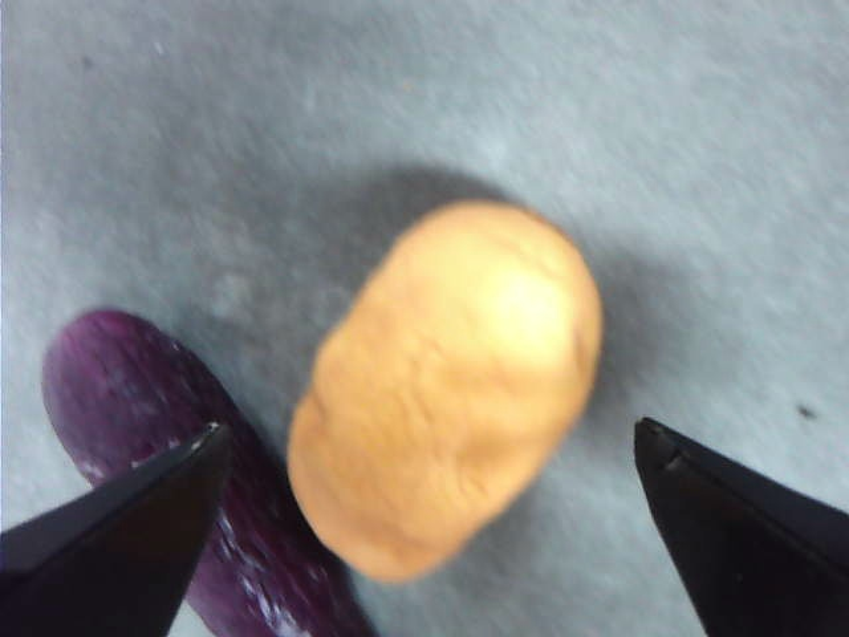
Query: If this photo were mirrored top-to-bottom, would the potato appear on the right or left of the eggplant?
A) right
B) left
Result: A)
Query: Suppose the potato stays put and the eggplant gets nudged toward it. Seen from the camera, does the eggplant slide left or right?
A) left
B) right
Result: B)
